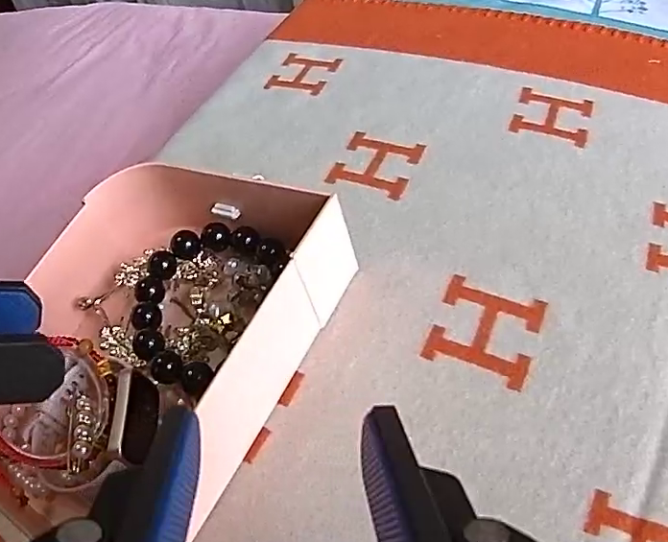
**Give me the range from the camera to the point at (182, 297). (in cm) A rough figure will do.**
28 cm

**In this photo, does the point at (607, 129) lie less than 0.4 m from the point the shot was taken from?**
yes

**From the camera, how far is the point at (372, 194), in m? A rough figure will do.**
0.30 m

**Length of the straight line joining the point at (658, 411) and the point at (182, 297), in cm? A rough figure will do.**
22 cm

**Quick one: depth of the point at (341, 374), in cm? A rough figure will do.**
24 cm

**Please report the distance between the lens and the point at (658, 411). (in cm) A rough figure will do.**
20 cm

